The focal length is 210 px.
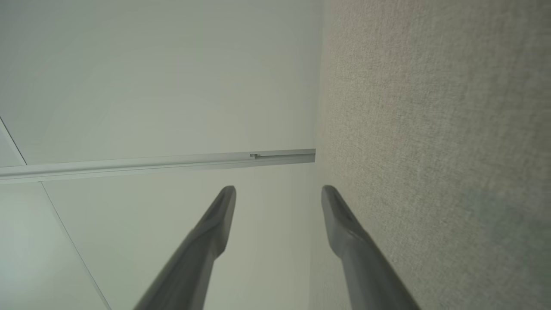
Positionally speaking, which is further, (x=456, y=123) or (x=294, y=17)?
(x=294, y=17)

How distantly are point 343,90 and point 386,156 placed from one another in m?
0.117

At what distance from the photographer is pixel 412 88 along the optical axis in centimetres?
14.2

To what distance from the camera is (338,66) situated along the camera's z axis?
10.61 inches

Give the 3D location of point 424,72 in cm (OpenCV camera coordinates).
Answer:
(9.5, -6.4, 13.2)

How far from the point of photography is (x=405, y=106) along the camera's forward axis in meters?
0.150

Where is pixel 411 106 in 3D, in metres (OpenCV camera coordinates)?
(0.094, -0.045, 0.145)

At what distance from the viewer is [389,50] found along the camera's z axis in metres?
0.164

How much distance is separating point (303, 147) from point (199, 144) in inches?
14.07

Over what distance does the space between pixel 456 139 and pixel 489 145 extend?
0.017m

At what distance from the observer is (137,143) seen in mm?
691

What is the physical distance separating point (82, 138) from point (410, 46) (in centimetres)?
88.9

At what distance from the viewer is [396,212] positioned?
0.164m

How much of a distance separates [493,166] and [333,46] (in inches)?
10.03

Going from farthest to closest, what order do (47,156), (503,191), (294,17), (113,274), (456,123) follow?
(113,274)
(47,156)
(294,17)
(456,123)
(503,191)

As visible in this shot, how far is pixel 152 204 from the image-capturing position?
79.5 centimetres

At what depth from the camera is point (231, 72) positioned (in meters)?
0.632

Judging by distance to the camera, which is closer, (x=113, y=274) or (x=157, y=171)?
(x=157, y=171)

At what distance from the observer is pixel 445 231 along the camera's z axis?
123 millimetres

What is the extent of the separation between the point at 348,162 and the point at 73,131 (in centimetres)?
84.6

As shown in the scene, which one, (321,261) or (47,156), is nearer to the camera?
(321,261)

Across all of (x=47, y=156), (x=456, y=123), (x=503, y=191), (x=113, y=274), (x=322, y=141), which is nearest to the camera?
(x=503, y=191)

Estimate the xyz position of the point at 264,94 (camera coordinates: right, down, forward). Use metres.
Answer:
(-0.034, -0.246, 0.665)
